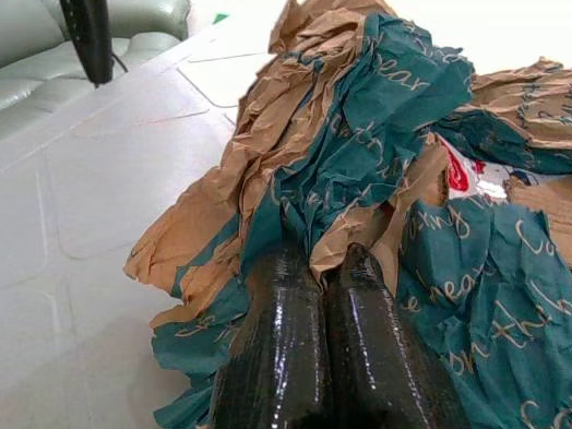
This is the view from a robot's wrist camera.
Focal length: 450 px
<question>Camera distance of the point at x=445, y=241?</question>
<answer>About 12 cm</answer>
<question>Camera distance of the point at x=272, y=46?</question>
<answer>About 14 cm</answer>
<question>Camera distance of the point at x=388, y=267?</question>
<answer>About 11 cm</answer>
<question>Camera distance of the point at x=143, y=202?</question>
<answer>About 19 cm</answer>
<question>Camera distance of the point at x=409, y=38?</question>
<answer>About 12 cm</answer>
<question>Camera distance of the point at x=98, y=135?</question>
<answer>About 25 cm</answer>
